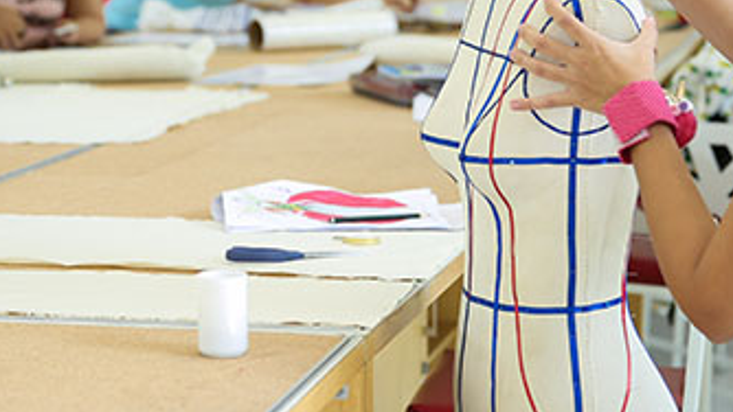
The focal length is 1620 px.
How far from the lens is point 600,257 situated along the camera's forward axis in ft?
5.69

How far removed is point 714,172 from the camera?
2.89 metres

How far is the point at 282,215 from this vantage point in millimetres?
2332

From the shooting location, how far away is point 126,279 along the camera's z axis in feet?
6.52

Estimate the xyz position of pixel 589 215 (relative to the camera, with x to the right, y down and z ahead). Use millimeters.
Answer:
(235, 10, 1715)

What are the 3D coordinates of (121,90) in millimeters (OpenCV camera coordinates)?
(-592, -279, 3904)

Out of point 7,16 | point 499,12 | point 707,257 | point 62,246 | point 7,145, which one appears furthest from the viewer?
point 7,16

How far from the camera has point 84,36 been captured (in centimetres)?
456

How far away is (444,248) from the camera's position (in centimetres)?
217

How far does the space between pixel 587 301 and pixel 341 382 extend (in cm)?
29

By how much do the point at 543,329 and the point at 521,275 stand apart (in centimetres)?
6

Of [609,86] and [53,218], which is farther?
[53,218]

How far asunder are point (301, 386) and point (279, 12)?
3.98m

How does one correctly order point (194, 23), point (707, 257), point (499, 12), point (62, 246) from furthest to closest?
1. point (194, 23)
2. point (62, 246)
3. point (499, 12)
4. point (707, 257)

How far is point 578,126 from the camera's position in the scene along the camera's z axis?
1695mm

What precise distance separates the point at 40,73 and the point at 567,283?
2492 millimetres

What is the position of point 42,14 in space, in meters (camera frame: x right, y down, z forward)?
(-0.92, -0.55, 4.58)

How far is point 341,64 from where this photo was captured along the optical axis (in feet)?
14.2

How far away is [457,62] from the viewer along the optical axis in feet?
6.01

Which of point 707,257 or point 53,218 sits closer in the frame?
point 707,257

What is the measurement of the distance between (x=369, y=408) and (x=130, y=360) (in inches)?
18.9

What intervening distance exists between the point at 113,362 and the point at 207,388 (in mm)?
136

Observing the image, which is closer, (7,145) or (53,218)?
(53,218)
